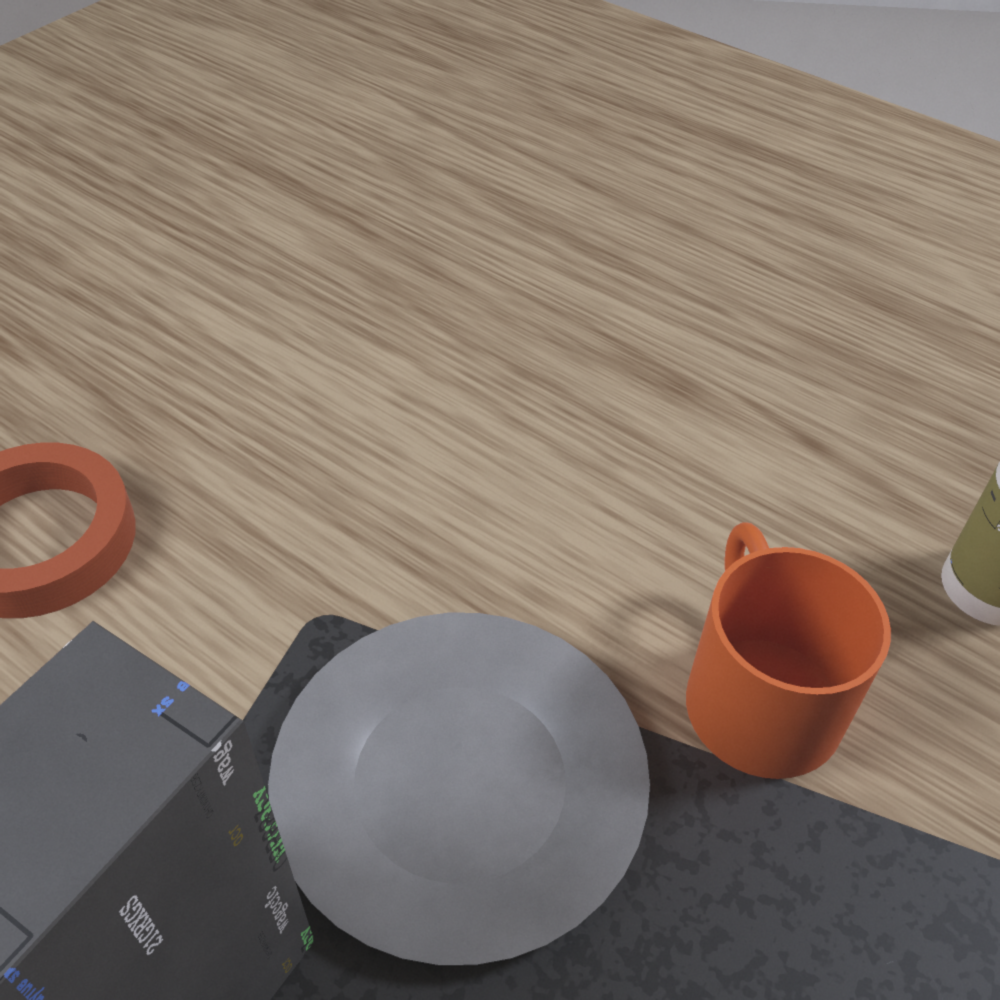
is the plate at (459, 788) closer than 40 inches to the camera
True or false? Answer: True
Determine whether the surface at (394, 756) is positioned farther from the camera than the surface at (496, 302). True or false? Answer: False
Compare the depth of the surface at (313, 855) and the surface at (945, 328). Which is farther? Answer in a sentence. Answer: I'd go with the surface at (945, 328).
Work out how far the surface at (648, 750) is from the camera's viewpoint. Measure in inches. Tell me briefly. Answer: Maybe 21.3 inches.
